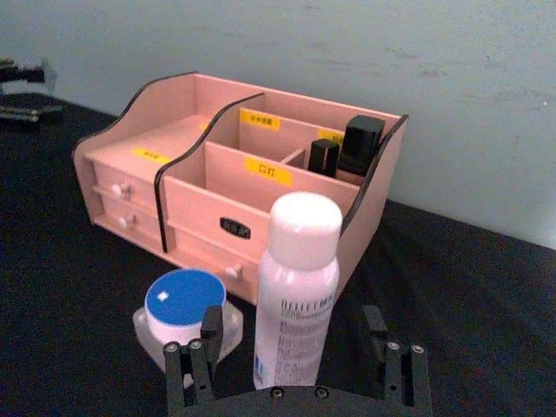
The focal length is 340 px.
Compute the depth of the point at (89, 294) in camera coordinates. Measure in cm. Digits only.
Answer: 29.8
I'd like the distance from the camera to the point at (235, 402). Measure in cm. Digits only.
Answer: 10.1
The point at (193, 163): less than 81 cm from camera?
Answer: yes
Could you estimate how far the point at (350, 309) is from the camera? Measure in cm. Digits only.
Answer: 30.2
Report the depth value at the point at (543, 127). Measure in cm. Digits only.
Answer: 36.4
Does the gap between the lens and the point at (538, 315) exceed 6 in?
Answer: yes
